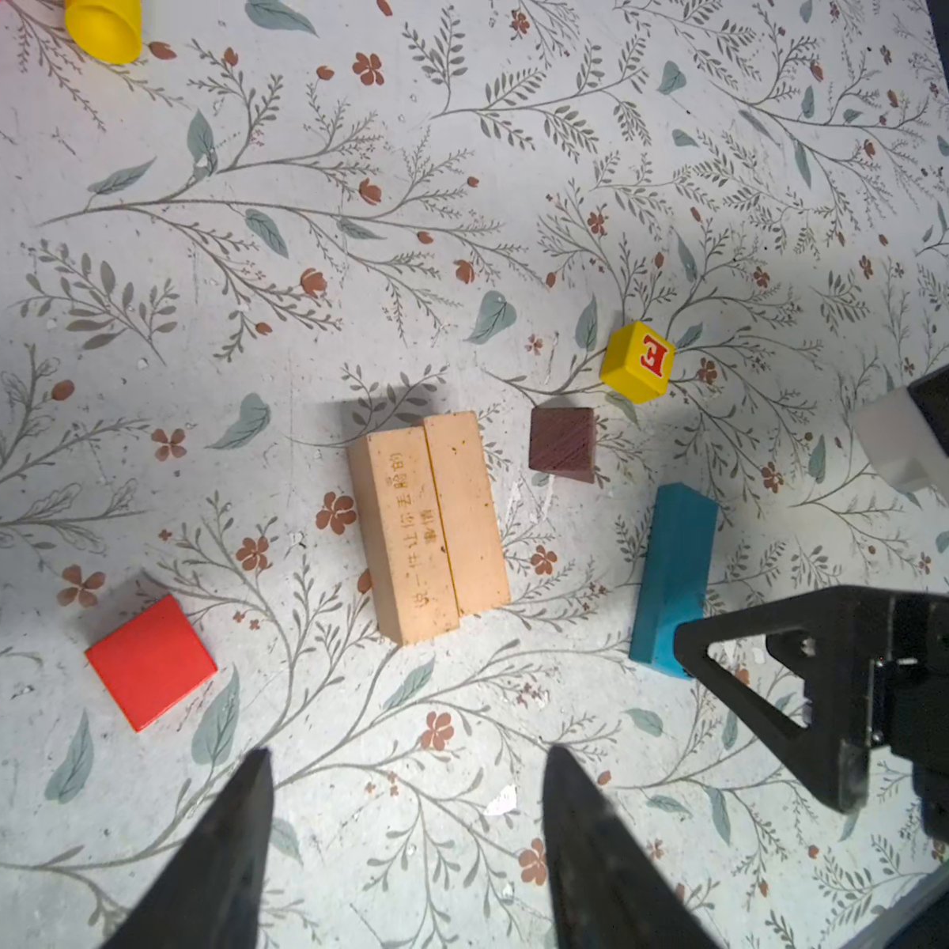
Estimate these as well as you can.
To be in line with the red cube at <149, 660>, the fingertips should slide 8.3 centimetres to the left.
In the end effector's own frame, reaching the yellow marker at <107, 44> takes a move of 11.0 centimetres to the left, 13.4 centimetres up and 18.9 centimetres forward.
To reach the yellow cube at <640, 353>, the hand has to go right.
